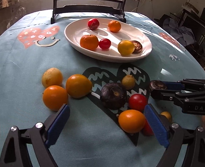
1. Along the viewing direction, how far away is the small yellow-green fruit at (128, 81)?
6.9 inches.
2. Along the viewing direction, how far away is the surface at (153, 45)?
12.4 inches.
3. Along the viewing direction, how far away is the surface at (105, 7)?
16.2 inches.
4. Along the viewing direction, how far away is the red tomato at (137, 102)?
5.9 inches.
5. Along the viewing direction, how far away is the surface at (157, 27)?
18.2 inches.
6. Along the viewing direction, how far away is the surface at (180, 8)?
34.9 inches.
